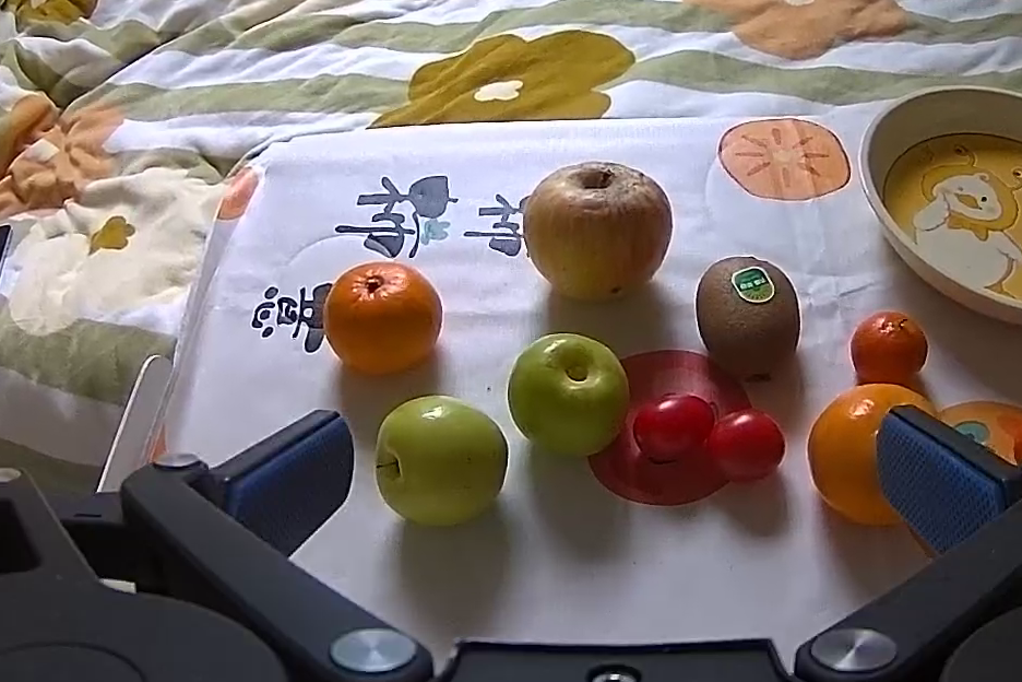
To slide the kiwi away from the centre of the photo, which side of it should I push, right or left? left
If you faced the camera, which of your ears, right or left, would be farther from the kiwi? right
